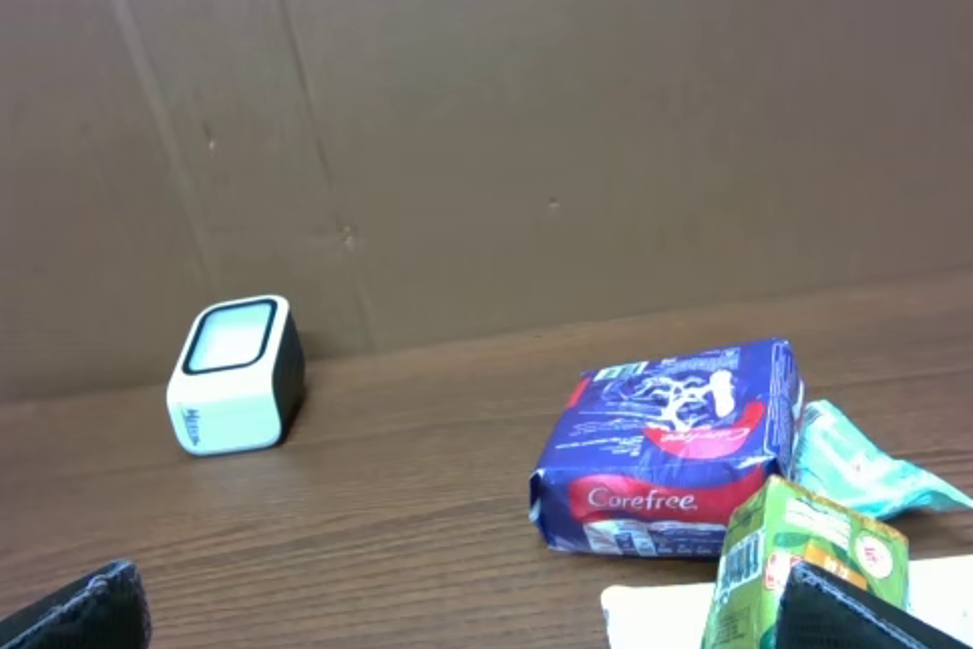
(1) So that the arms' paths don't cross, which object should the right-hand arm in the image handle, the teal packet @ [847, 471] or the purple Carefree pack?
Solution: the teal packet
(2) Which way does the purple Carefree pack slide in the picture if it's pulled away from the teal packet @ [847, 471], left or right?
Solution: left
